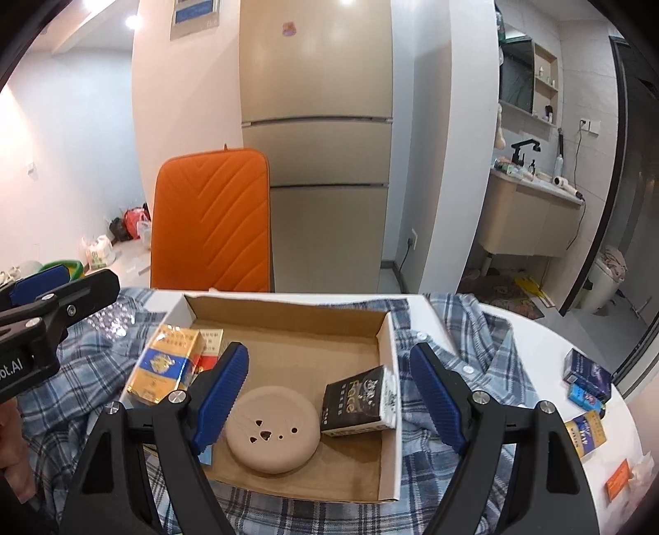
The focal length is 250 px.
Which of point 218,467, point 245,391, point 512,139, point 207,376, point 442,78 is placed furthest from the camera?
point 512,139

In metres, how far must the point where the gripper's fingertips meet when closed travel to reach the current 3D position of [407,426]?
0.135

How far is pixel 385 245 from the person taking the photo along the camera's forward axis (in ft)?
5.264

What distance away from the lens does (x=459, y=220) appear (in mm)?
1010

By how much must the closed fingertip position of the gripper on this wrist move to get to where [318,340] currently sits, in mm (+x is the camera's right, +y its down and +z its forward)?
(-12, 32, 140)

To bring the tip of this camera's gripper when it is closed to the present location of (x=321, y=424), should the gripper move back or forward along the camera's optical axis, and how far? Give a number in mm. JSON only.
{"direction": "forward", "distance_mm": 55}

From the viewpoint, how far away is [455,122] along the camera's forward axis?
2.496 ft

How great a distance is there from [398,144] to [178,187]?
1.164 m

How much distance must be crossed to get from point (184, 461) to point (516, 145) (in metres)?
1.777

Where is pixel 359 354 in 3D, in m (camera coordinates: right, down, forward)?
(0.032, 0.080, 0.255)

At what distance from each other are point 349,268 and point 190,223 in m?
0.692

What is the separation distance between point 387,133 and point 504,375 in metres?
0.802

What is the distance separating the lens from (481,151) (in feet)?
2.688

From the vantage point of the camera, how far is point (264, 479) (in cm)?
15.0

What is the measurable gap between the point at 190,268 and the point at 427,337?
543 mm

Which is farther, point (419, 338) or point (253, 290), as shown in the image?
point (253, 290)

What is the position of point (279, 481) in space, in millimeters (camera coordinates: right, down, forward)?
(-40, 163, 150)

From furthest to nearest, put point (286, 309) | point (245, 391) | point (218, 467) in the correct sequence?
point (286, 309), point (245, 391), point (218, 467)

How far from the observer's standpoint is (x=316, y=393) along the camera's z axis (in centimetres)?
22.0

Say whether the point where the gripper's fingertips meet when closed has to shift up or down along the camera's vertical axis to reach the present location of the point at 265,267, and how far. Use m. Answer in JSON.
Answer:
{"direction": "up", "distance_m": 0.056}

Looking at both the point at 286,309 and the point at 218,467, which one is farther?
the point at 286,309

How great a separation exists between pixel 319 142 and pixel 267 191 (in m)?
0.435

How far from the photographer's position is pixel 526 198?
0.897 meters

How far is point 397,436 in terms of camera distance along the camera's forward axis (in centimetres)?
15.0

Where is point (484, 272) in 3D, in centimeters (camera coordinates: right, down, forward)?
(111.0, -3.9, 156.8)

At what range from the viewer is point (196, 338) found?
0.694ft
